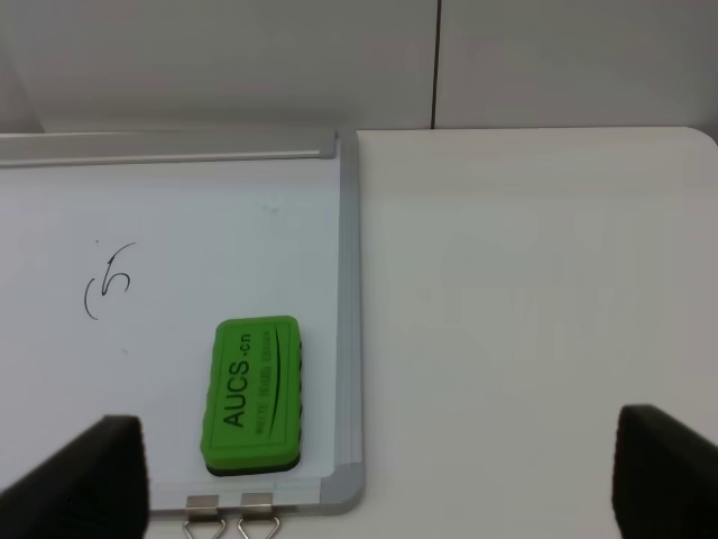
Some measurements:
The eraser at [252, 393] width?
5.8 cm

